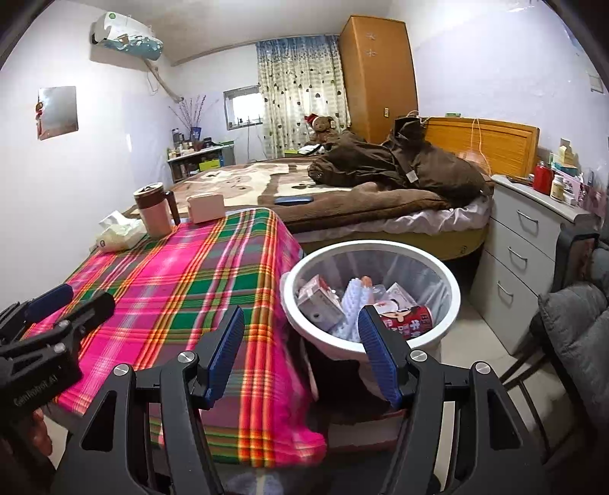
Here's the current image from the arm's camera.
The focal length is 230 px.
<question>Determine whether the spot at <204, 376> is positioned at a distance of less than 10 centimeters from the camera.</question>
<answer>yes</answer>
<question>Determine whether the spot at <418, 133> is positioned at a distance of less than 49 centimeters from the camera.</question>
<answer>no</answer>
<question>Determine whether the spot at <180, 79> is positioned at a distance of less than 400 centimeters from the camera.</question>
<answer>yes</answer>
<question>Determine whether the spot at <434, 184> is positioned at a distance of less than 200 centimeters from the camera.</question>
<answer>yes</answer>
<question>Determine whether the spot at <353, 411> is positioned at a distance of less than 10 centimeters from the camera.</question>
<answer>no</answer>
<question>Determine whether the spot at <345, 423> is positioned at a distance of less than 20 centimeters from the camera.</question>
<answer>no</answer>
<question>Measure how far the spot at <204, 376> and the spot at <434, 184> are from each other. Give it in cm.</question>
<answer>roughly 89.3 centimeters</answer>
